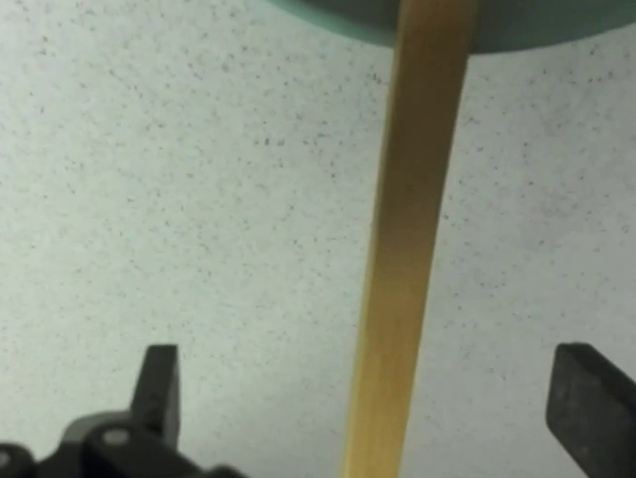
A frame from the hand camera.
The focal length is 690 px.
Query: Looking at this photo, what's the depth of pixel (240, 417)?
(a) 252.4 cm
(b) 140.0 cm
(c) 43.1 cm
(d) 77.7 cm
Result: (c)
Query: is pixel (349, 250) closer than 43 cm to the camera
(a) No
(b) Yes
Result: (b)
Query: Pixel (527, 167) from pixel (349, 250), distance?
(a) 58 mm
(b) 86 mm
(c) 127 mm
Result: (b)
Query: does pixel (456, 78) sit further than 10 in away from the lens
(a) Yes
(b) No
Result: (b)
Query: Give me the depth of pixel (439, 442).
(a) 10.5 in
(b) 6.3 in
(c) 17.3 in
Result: (c)
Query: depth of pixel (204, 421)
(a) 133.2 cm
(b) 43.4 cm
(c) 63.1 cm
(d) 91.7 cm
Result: (b)
